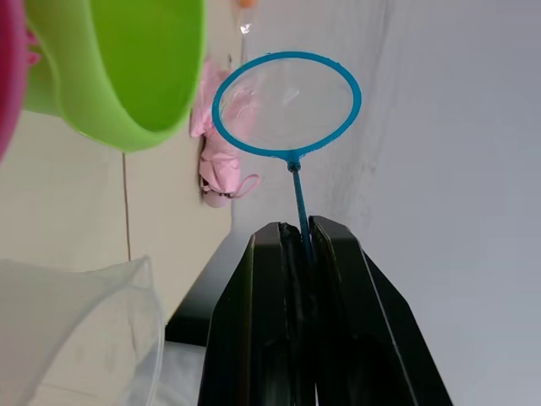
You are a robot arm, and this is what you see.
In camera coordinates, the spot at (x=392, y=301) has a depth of 63 mm.
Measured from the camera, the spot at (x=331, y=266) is 67 mm away.
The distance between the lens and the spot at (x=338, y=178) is 741 mm.
